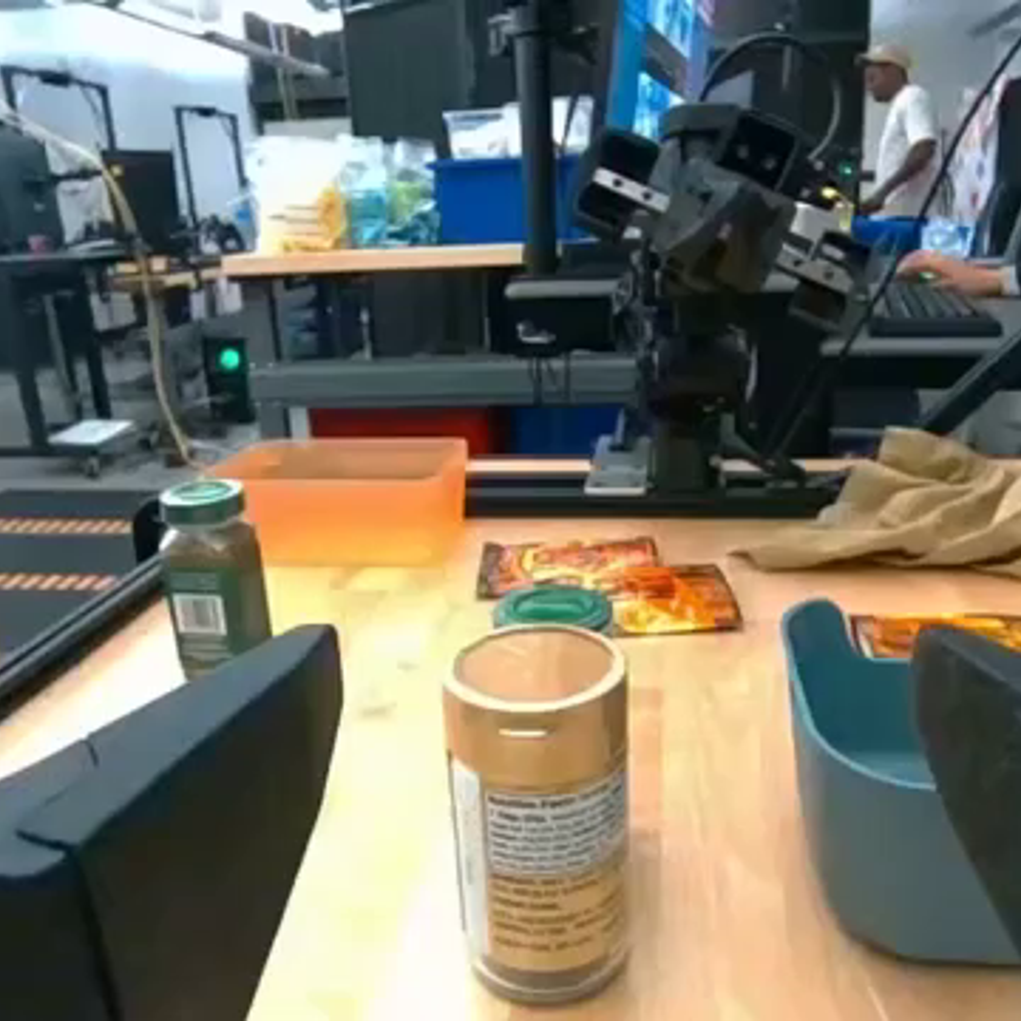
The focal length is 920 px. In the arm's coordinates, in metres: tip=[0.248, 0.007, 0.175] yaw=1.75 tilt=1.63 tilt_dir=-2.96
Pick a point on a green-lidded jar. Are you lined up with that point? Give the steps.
Green-lidded jar: pixel (214, 582)
Spot straight below the gripper: below the image
Offset right in the image ≈ -0.196 m
Offset up in the image ≈ 0.368 m
Image right, in the arm's axes = (cos(yaw), sin(yaw)) = (cos(1.75), sin(1.75)) = (-0.178, 0.984)
Image up, in the arm's axes = (-sin(yaw), cos(yaw)) = (-0.984, -0.178)
Move = offset right × image right + offset up × image up = -0.196 × (-0.178, 0.984) + 0.368 × (-0.984, -0.178) = (-0.327, -0.258) m
Target = tip + move = (0.248, 0.007) + (-0.327, -0.258) = (-0.079, -0.251) m
Distance to move = √((-0.327)² + (-0.258)²) = 0.417 m
Lined up (within 0.02 m)? 0.417 ≥ 0.02, so no
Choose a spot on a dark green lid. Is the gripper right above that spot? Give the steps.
Dark green lid: pixel (202, 500)
Spot straight below the gripper: below the image
Offset right in the image ≈ -0.197 m
Offset up in the image ≈ 0.373 m
Image right, in the arm's axes = (cos(yaw), sin(yaw)) = (cos(1.75), sin(1.75)) = (-0.178, 0.984)
Image up, in the arm's axes = (-sin(yaw), cos(yaw)) = (-0.984, -0.178)
Move = offset right × image right + offset up × image up = -0.197 × (-0.178, 0.984) + 0.373 × (-0.984, -0.178) = (-0.332, -0.260) m
Target = tip + move = (0.248, 0.007) + (-0.332, -0.260) = (-0.084, -0.253) m
Distance to move = √((-0.332)² + (-0.260)²) = 0.422 m
Lined up (within 0.02 m)? 0.422 ≥ 0.02, so no
